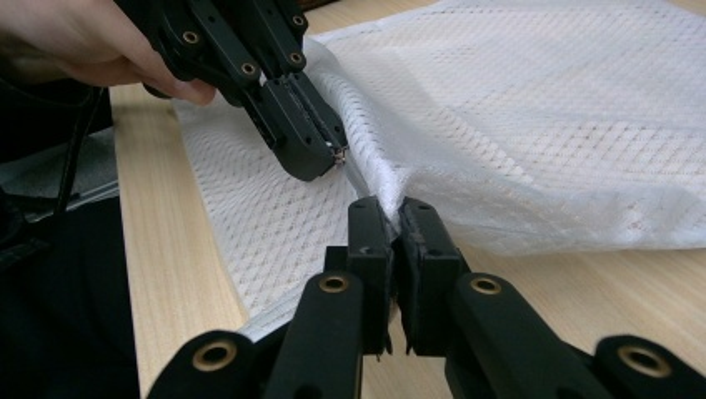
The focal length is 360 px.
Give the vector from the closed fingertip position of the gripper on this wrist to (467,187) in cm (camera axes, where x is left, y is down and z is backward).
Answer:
(-3.3, -1.3, -2.0)

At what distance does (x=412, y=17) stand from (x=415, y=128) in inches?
5.30

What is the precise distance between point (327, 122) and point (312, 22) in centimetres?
25.1

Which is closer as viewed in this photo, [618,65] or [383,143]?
[383,143]

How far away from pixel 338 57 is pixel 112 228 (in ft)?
0.851

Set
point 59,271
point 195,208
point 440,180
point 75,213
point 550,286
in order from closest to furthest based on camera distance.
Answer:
1. point 440,180
2. point 550,286
3. point 195,208
4. point 59,271
5. point 75,213

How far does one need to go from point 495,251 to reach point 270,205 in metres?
0.118

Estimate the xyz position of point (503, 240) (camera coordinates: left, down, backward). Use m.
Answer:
(-0.064, 0.017, -0.152)

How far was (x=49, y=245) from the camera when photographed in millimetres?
321

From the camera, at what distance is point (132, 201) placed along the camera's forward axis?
0.220 m

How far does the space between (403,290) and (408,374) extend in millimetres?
69

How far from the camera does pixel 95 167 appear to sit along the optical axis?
49.33 inches

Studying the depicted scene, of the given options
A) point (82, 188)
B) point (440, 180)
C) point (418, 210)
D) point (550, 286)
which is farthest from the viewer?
point (82, 188)

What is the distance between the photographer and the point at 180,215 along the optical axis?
0.679 ft

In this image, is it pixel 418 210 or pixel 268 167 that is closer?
pixel 418 210

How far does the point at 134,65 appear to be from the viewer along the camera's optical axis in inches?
7.52

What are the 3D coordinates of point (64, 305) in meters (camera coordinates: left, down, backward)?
(0.234, 0.085, -0.292)

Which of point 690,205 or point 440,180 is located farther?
point 690,205

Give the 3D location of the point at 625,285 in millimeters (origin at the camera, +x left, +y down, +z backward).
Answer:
(-111, 34, -146)

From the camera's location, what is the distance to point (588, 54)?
0.247m

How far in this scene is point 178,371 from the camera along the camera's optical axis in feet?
0.174

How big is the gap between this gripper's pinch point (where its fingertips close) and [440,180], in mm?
29

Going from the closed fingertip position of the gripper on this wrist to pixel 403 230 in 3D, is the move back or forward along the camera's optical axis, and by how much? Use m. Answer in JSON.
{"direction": "back", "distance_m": 0.023}

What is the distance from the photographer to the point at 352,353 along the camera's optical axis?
0.053m

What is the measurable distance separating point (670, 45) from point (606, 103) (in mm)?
77

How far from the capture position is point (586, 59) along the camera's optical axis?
0.244m

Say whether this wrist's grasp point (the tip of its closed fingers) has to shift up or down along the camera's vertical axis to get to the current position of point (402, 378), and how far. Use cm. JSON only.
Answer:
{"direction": "down", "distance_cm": 5.9}
